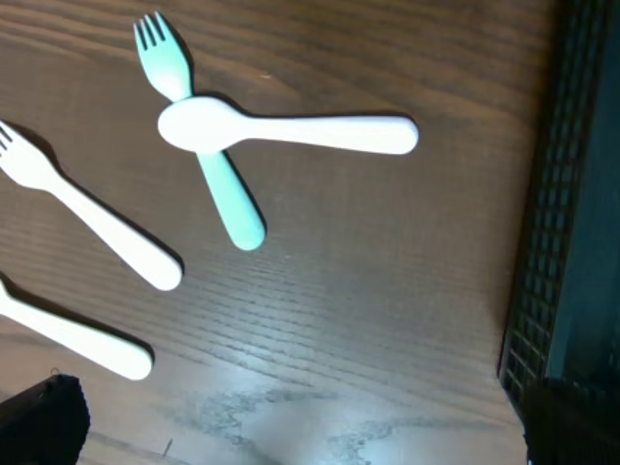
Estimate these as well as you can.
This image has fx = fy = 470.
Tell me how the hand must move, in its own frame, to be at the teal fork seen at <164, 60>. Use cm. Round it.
left: 8, up: 4 and forward: 23
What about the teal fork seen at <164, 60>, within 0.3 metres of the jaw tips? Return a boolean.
true
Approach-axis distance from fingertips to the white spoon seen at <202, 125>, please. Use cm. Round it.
22
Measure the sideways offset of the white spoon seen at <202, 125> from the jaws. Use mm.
left: 60
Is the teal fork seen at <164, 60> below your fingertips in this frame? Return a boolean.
false
